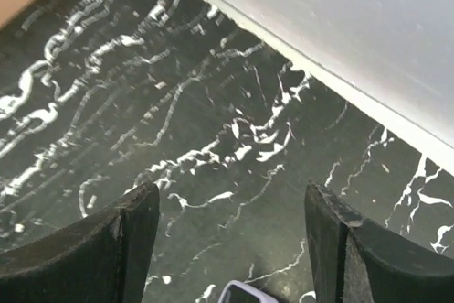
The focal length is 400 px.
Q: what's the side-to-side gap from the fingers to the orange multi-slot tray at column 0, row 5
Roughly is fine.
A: left by 24 cm
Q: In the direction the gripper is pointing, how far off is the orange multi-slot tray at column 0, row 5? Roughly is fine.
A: approximately 28 cm
